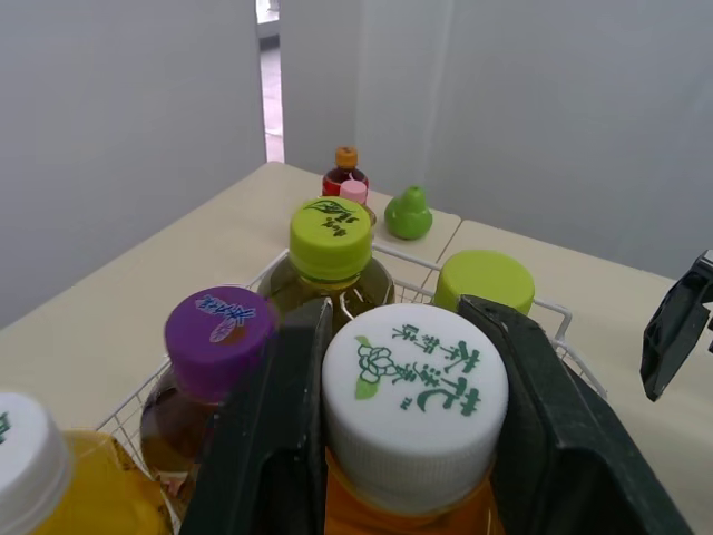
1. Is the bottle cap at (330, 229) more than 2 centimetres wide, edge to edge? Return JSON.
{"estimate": true}
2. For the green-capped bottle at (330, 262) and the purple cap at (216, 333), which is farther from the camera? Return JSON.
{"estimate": "green-capped bottle"}
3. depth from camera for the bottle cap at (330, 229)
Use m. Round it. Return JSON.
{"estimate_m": 0.17}
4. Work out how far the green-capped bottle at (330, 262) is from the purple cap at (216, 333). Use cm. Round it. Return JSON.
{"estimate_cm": 5}
